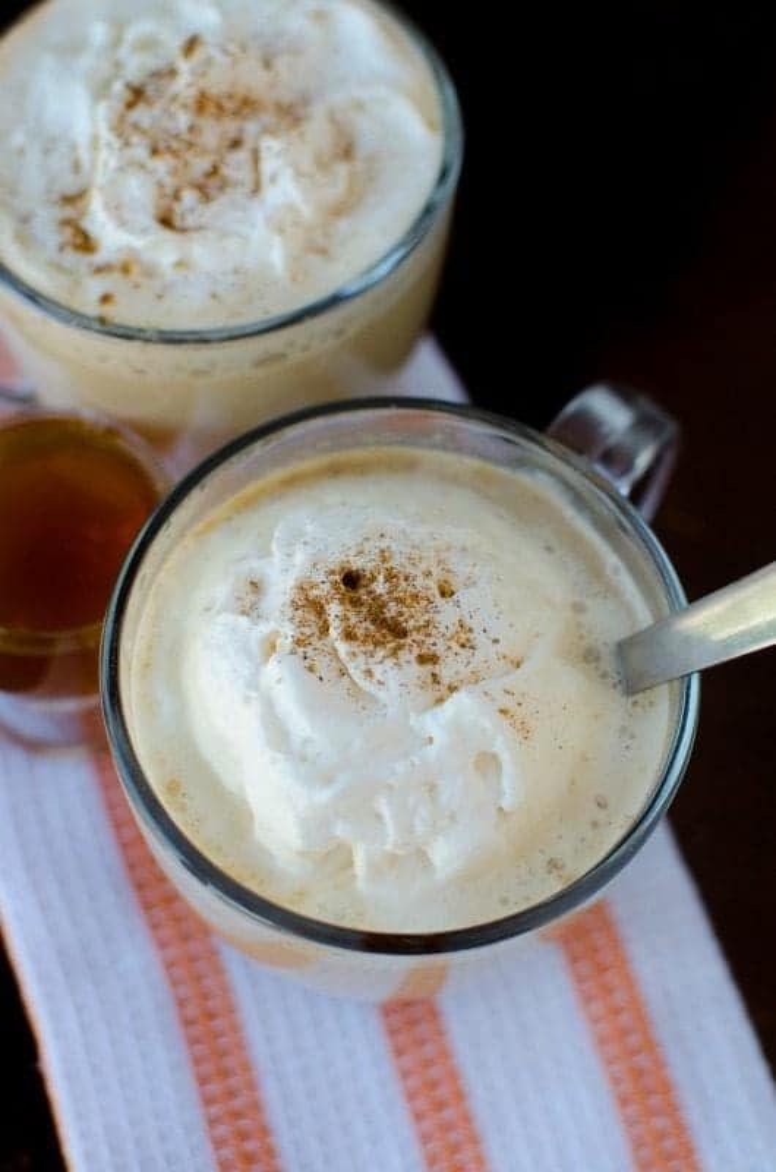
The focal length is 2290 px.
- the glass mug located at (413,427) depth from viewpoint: 0.376 m.
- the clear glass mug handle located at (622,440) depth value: 0.391 m.
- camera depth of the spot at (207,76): 0.406 m.
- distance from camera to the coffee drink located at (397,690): 0.339 m.
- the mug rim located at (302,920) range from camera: 0.329 m.
